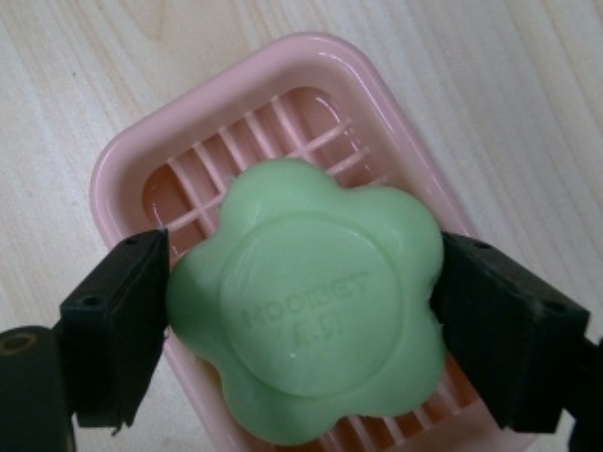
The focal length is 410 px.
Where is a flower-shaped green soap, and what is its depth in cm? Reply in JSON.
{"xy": [300, 292], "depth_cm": 8.7}
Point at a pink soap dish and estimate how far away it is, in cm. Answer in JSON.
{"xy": [300, 104], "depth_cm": 12.0}
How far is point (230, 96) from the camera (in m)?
0.110
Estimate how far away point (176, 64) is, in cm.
14.2
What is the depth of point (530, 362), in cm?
6.4
